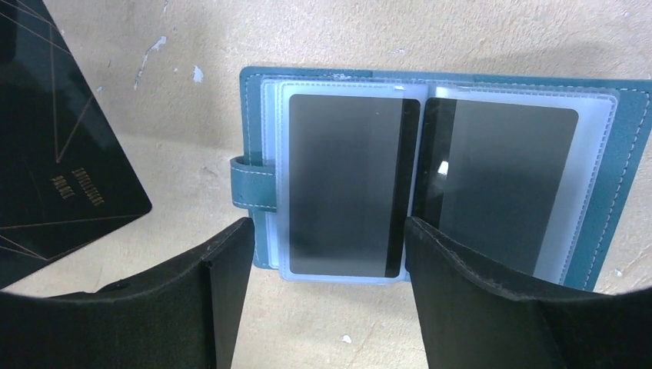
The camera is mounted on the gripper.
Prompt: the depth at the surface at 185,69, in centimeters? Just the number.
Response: 15.4

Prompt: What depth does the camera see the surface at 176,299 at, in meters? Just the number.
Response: 0.076

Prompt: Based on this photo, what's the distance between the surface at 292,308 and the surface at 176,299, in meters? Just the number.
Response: 0.127

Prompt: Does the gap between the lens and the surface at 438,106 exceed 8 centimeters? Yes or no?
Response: yes

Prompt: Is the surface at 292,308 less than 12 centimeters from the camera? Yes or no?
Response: no

